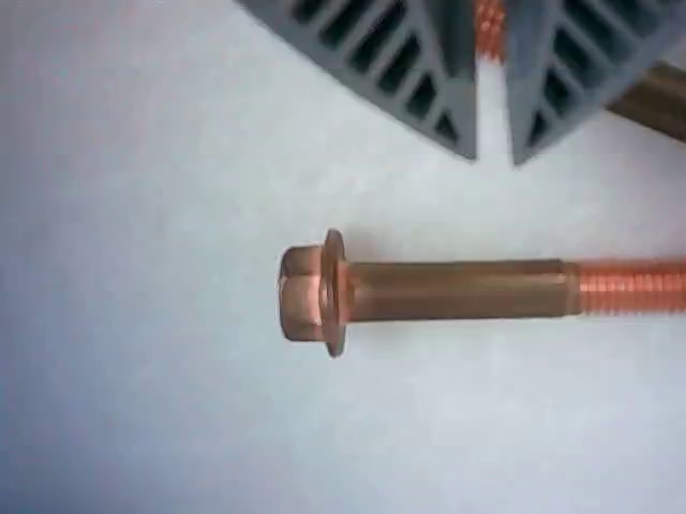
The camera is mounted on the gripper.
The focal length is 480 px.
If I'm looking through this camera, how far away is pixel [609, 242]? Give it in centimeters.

Roughly 19 cm

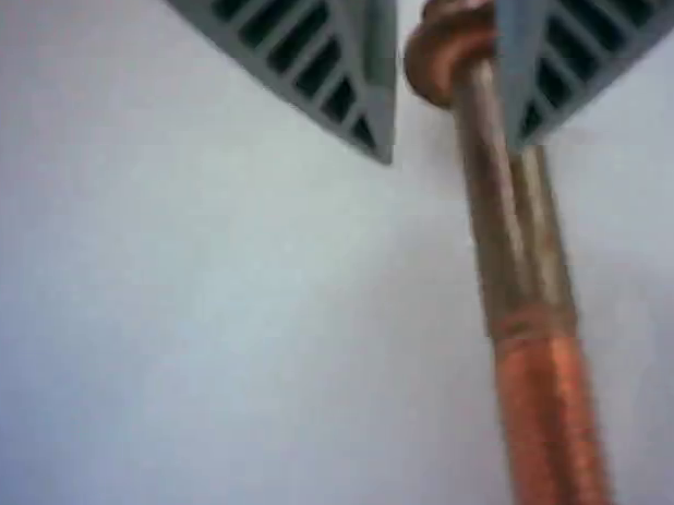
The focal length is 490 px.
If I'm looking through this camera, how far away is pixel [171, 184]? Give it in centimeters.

Roughly 14 cm

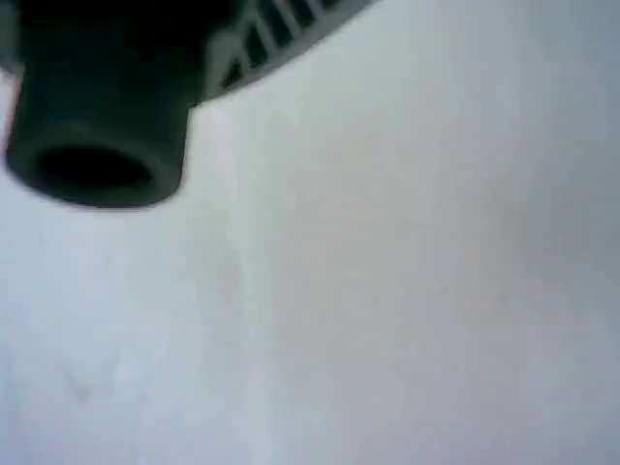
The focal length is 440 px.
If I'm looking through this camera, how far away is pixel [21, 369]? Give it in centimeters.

Roughly 23 cm

